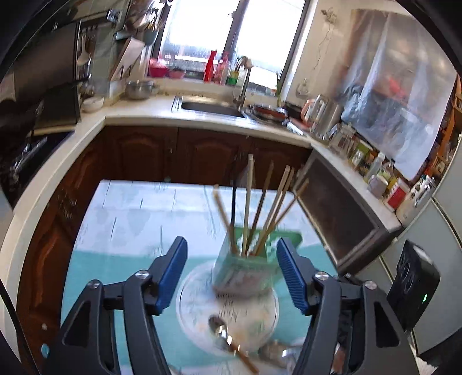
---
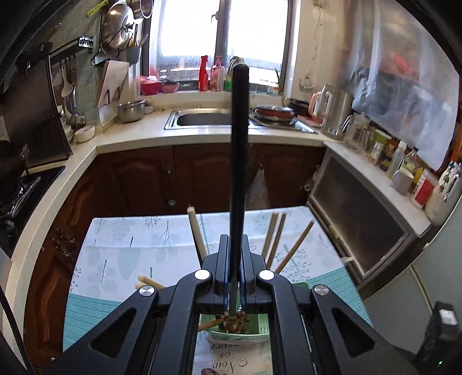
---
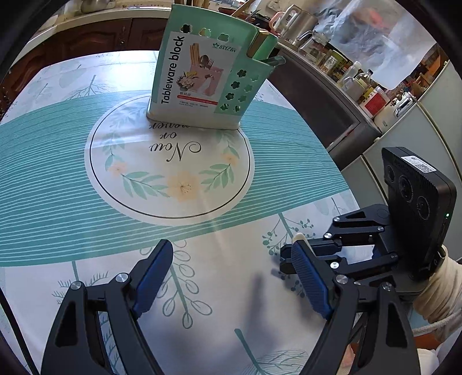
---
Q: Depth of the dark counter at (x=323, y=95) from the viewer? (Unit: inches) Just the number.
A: 22.4
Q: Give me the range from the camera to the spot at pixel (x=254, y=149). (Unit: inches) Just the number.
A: 9.1
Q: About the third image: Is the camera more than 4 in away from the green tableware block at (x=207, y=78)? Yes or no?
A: Yes
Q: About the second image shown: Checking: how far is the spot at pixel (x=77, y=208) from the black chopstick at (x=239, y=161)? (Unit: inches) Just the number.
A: 25.9
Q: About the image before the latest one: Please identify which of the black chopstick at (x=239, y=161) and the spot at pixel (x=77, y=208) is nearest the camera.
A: black chopstick at (x=239, y=161)
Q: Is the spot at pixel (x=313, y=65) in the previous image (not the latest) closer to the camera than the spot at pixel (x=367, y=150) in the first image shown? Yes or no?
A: No
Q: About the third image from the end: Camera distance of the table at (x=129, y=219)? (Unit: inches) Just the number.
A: 14.7
